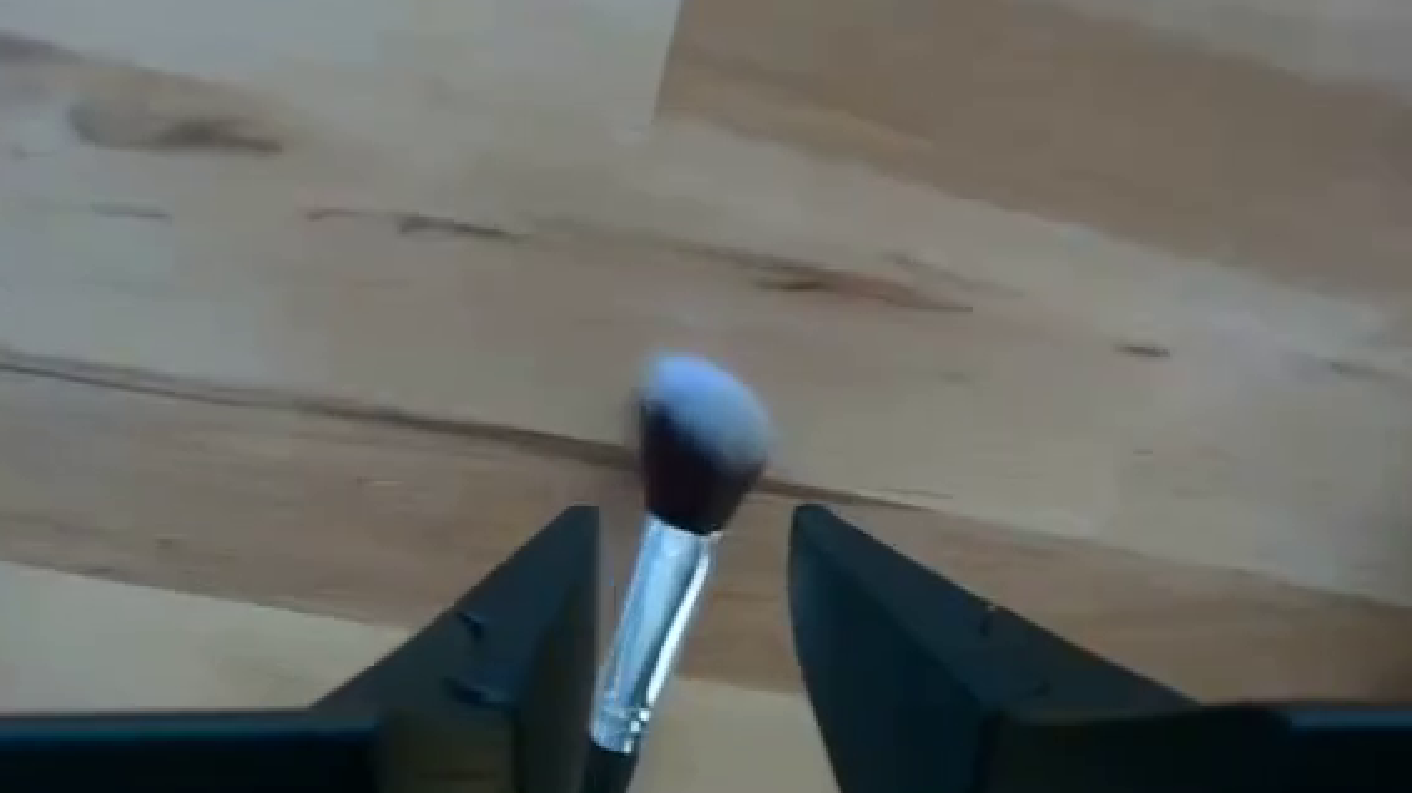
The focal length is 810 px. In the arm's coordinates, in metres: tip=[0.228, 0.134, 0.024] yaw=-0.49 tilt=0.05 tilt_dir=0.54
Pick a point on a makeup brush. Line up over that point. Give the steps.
Makeup brush: at (704, 417)
Going straight down, the gripper lands at: (684, 443)
Gap right in the picture ≈ 0.003 m
Gap up in the picture ≈ 0.004 m
Picture right, in the arm's axes = (cos(yaw), sin(yaw)) = (cos(-0.49), sin(-0.49)) = (0.882, -0.471)
Picture up, in the arm's axes = (-sin(yaw), cos(yaw)) = (0.471, 0.882)
Move = gap right × picture right + gap up × picture up = 0.003 × (0.882, -0.471) + 0.004 × (0.471, 0.882) = (0.005, 0.002) m
Target = tip + move = (0.228, 0.134) + (0.005, 0.002) = (0.233, 0.136) m
Length of the move = √(0.005² + 0.002²) = 0.005 m
Lined up before the move (within 0.02 m)? 0.005 < 0.02, so yes
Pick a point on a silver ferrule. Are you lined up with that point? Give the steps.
Silver ferrule: at (677, 549)
Going straight down, the gripper lands at: (684, 443)
Gap right in the picture ≈ -0.001 m
Gap up in the picture ≈ -0.019 m
Picture right, in the arm's axes = (cos(yaw), sin(yaw)) = (cos(-0.49), sin(-0.49)) = (0.882, -0.471)
Picture up, in the arm's axes = (-sin(yaw), cos(yaw)) = (0.471, 0.882)
Move = gap right × picture right + gap up × picture up = -0.001 × (0.882, -0.471) + (-0.019) × (0.471, 0.882) = (-0.010, -0.016) m
Target = tip + move = (0.228, 0.134) + (-0.010, -0.016) = (0.218, 0.118) m
Length of the move = √((-0.010)² + (-0.016)²) = 0.019 m
Lined up (within 0.02 m)? 0.019 < 0.02, so yes
